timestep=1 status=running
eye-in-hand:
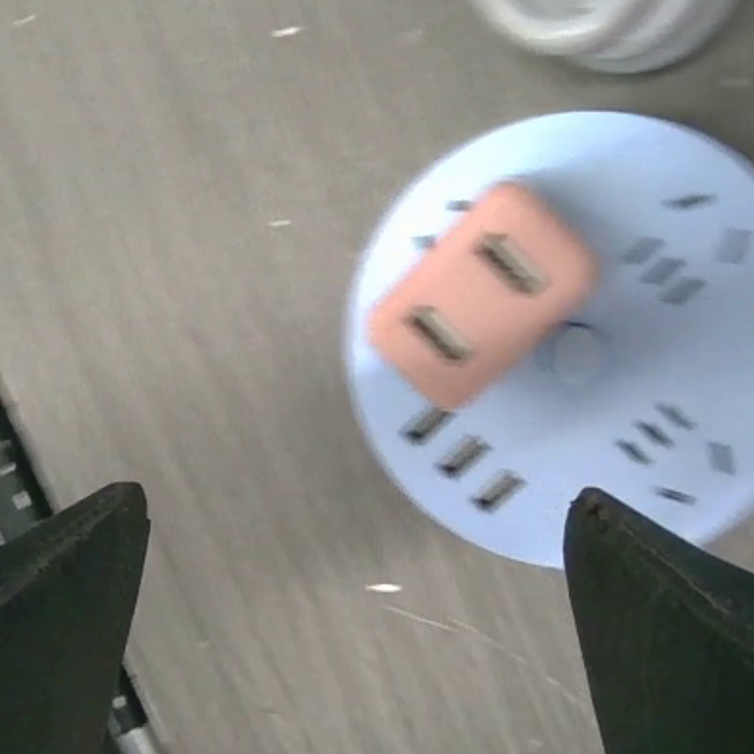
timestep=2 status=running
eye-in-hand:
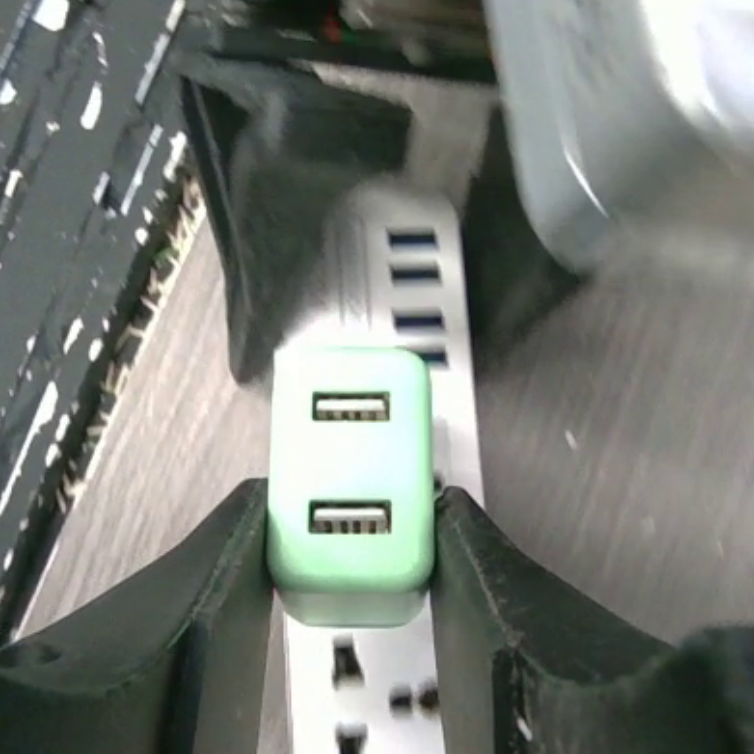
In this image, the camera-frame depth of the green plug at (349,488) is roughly 4.9 in.
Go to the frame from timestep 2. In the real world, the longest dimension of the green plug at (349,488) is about 1.7 in.
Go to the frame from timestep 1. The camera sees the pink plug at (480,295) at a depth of 5.8 in.
